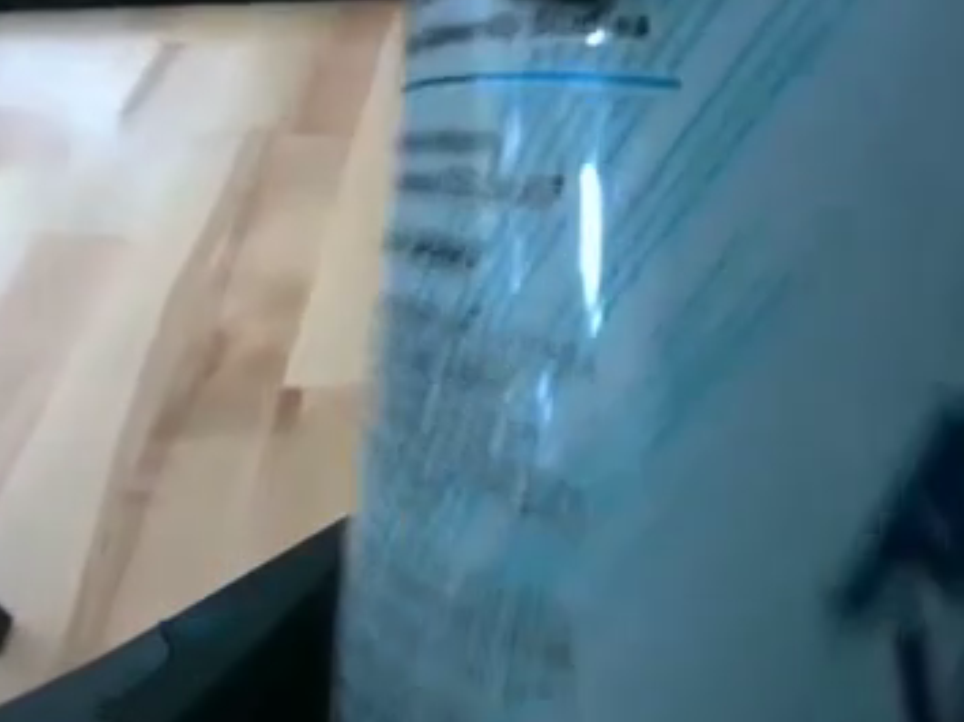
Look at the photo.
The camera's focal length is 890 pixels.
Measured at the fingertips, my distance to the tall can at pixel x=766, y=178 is 6.2 cm.
